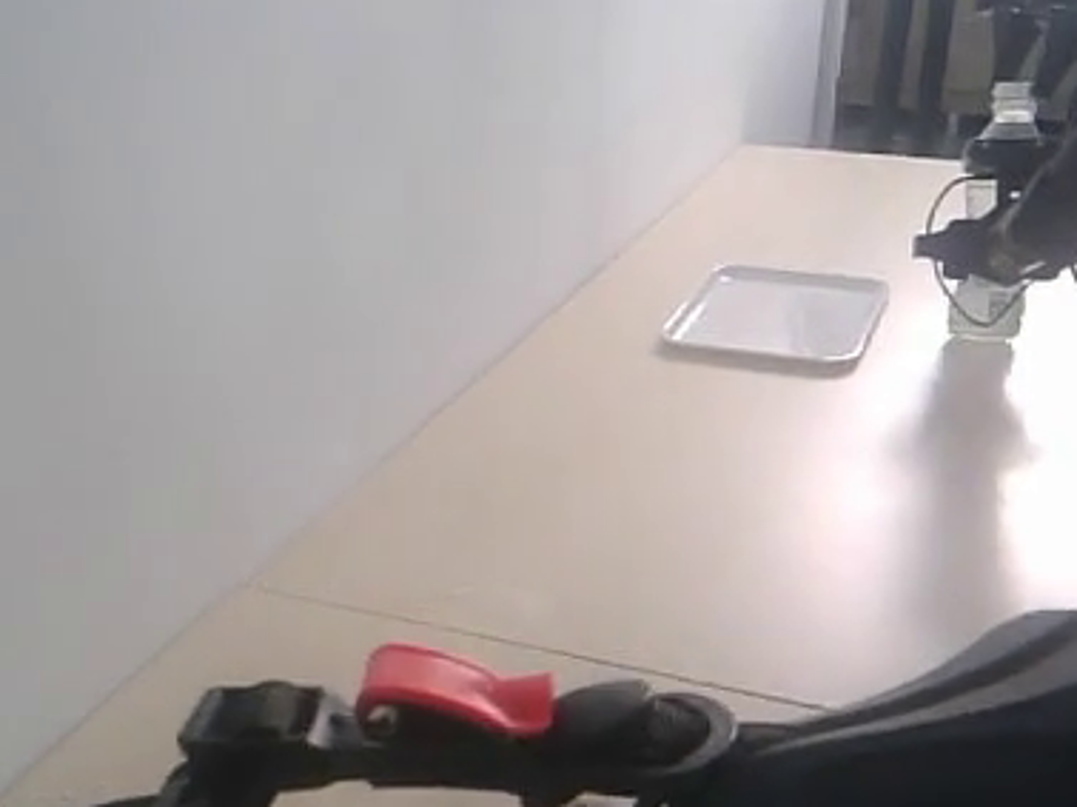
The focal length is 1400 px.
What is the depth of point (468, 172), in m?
0.857
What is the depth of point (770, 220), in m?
1.180
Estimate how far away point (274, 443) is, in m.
0.720
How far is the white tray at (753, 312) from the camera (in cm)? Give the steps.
True size ≈ 13.5 cm
Edge pixels: (685, 305), (872, 325)
Size in pixels = √((872 - 685)² + (325 - 305)²) = 188 px
Depth = focal length · true size / size in pixels = 1400 · 13.5 / 188 = 100.5 cm
